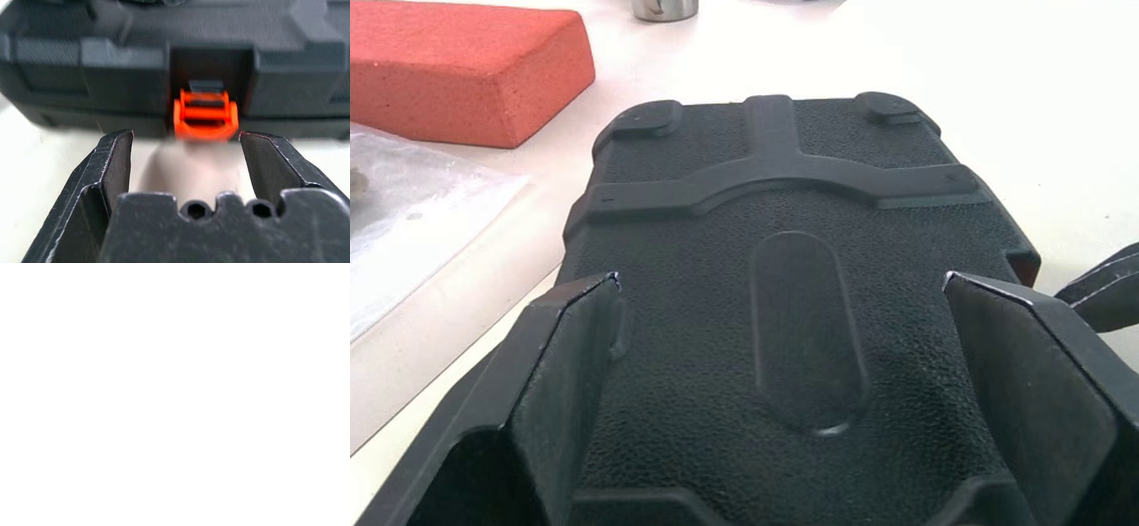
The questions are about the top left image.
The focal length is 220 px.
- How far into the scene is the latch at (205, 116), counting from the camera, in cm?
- 9.7 centimetres from the camera.
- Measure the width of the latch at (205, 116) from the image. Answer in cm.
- I'd say 2.8 centimetres.
